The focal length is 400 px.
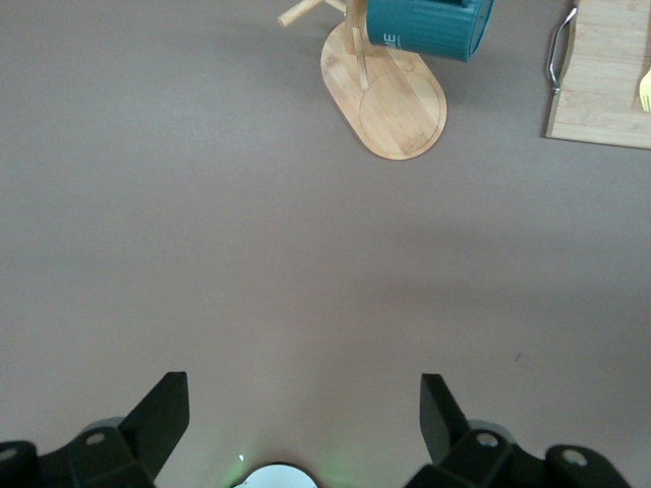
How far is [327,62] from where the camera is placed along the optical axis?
0.57m

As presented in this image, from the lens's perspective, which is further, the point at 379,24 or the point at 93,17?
the point at 93,17

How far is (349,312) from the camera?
652mm

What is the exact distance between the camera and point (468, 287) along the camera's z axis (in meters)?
0.64

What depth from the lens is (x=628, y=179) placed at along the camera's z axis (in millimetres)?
604

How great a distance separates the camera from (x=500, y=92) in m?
0.58

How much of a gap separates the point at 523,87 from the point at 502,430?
571 mm

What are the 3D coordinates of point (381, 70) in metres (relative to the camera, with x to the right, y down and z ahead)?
(0.077, -0.258, 0.570)

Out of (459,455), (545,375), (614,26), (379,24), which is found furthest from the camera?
(545,375)

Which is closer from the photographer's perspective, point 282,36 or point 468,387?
point 282,36

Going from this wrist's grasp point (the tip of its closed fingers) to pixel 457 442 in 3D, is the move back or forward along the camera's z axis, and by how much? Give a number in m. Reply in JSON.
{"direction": "back", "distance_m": 0.053}

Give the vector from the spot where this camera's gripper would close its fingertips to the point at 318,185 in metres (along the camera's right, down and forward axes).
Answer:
(-0.005, -0.160, 0.448)

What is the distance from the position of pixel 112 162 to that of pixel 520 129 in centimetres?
62.8

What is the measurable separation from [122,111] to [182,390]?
579 mm

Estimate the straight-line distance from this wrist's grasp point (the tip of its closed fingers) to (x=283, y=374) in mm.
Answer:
538

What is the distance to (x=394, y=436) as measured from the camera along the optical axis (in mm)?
696

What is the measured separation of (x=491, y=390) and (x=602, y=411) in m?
0.20

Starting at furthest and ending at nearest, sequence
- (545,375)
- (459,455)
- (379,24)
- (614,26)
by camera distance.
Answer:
(545,375) > (614,26) > (379,24) > (459,455)

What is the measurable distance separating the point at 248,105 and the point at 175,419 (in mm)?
532

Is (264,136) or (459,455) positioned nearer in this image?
(459,455)

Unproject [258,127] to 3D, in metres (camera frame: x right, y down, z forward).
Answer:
(-0.106, -0.183, 0.597)

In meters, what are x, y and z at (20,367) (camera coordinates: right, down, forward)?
(-0.535, 0.207, 0.679)

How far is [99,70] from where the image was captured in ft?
1.92

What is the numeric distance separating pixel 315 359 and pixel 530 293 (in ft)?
1.22

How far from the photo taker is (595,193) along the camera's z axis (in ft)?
2.00

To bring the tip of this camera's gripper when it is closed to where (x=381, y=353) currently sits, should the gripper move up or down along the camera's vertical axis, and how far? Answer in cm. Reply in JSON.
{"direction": "down", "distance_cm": 11.5}

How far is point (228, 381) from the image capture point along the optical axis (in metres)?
0.68
